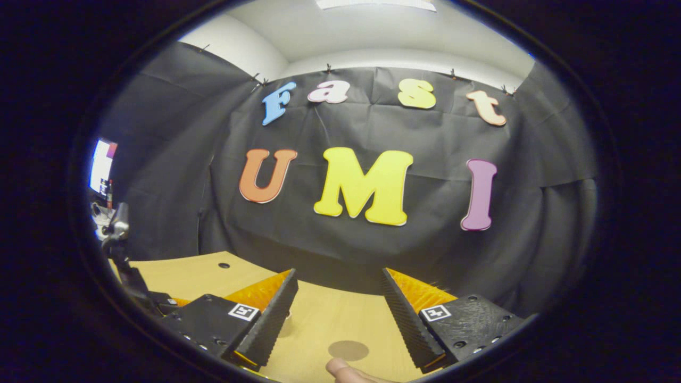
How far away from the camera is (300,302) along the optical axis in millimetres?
454

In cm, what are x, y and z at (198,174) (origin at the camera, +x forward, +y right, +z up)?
(72.5, -84.9, 14.3)

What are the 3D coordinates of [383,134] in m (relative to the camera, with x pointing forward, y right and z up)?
(0.645, 0.171, 0.289)

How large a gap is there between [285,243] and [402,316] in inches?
24.82

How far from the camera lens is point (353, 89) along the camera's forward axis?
74.8 centimetres

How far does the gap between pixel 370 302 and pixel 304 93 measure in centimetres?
122.7

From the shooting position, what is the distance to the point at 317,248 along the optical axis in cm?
60.8

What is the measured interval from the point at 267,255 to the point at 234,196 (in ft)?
1.244

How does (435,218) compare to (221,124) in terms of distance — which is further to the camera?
(221,124)

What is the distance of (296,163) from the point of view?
71.6 centimetres

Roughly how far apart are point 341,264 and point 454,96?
3.337 ft

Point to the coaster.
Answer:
[349,350]

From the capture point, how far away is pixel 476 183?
1.560 ft

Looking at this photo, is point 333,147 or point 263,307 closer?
point 263,307

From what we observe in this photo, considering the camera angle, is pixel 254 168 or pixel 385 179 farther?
pixel 254 168

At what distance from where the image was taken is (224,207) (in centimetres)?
73.7

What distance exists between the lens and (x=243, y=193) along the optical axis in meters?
0.730

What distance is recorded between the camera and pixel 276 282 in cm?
11.4
